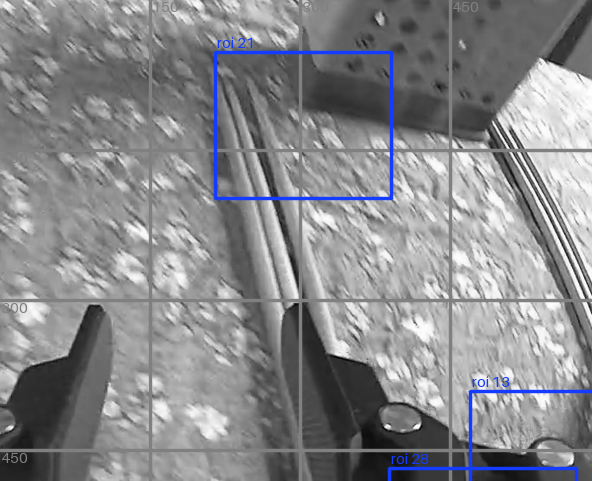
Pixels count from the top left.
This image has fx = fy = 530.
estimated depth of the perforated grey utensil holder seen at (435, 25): 24.0 cm
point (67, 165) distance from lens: 19.5 cm
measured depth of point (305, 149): 25.1 cm
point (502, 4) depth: 23.1 cm
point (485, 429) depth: 19.1 cm
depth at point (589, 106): 43.9 cm
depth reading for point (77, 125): 20.9 cm
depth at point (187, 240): 19.5 cm
